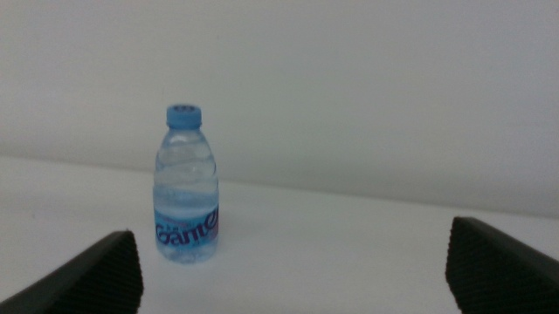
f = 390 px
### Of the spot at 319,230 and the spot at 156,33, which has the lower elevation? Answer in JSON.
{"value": "spot at 319,230"}

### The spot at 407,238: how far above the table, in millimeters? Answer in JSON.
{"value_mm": 0}

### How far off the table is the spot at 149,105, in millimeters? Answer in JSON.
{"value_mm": 91}

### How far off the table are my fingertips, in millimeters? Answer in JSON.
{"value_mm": 205}

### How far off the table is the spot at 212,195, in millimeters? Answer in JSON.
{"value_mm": 82}

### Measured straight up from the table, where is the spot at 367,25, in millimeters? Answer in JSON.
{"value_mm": 242}

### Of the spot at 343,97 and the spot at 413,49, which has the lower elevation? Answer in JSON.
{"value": "spot at 343,97"}

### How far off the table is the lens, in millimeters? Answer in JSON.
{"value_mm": 281}

